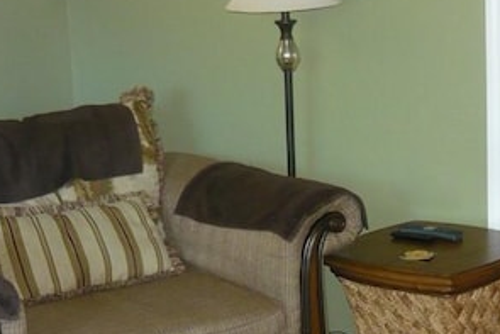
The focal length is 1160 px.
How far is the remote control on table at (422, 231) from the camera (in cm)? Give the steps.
Edges: (391, 231), (462, 233)
Physical size ≈ 20.1 cm
Size in the image = √((462 − 391)² + (233 − 231)²) = 71 px
Distance from the camera = focal length × physical size ÷ size in the image = 1160 × 20.1 ÷ 71 = 328.4 cm
